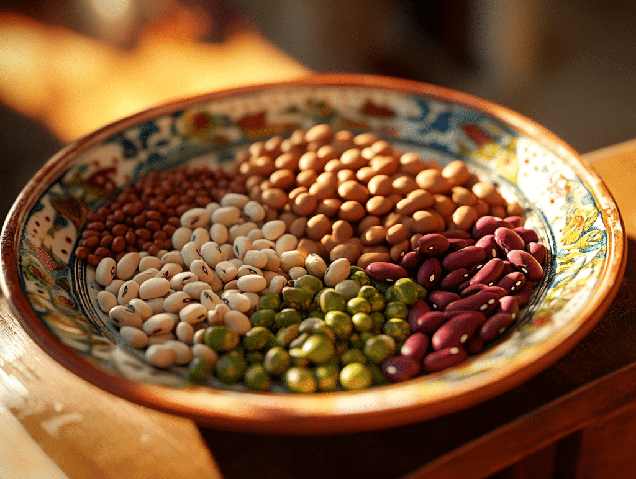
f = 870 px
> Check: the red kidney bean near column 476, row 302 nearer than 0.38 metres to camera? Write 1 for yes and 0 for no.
1
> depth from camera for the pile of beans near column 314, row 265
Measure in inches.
11.5 inches
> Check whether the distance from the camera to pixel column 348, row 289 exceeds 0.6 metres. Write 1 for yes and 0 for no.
0
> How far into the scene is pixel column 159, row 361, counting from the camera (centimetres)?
25.0 centimetres
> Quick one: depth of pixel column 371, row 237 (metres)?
0.302 metres
